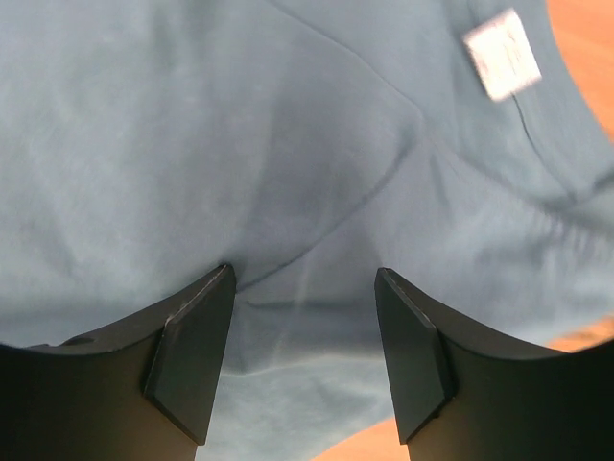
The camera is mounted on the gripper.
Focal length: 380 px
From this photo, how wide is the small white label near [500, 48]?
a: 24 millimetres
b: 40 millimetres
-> a
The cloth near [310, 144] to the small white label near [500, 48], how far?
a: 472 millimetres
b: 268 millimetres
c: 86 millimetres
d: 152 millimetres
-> c
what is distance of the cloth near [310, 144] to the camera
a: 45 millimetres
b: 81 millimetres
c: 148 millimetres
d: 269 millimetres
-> c
